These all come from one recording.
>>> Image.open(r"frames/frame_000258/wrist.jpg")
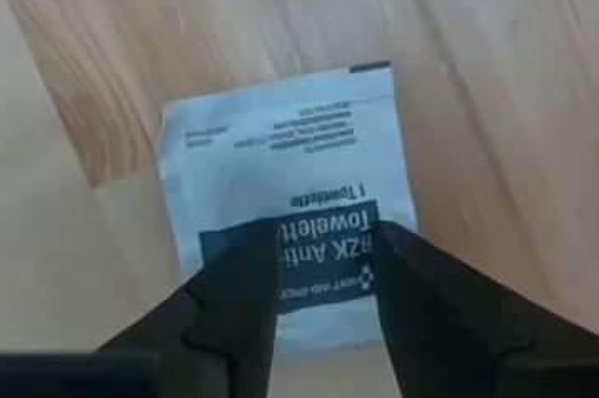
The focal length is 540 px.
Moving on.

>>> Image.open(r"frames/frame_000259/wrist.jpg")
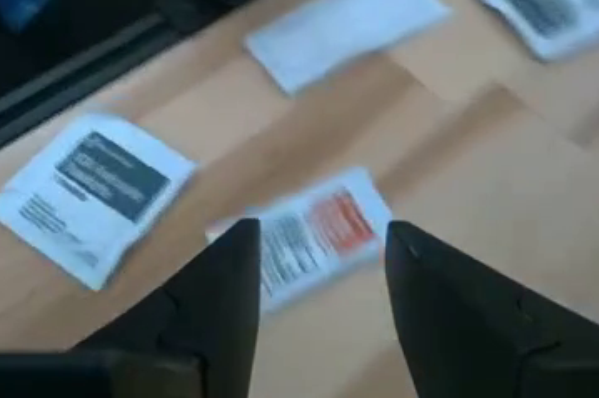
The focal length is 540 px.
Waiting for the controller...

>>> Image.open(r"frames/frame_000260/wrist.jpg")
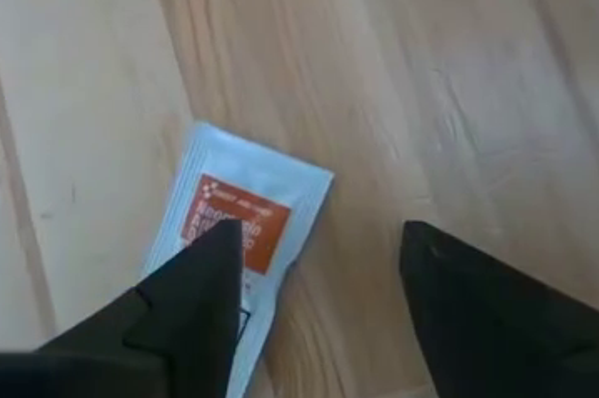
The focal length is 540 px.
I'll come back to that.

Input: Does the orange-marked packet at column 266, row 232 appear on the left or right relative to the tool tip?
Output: left
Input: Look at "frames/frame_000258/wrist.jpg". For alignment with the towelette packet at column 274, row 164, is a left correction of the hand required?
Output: yes
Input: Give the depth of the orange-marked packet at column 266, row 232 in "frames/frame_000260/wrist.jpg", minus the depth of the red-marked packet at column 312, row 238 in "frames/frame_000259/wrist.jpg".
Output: -7.5 centimeters
